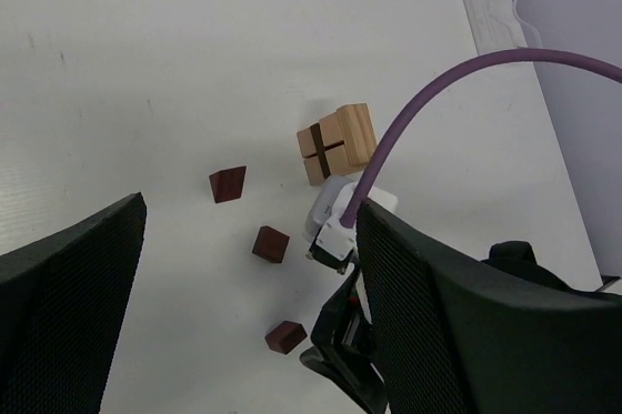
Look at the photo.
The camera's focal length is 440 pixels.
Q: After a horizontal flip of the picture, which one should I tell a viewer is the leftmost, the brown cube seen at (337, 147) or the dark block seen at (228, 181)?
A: The brown cube.
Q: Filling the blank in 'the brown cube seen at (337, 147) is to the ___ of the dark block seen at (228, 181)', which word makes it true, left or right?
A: Right.
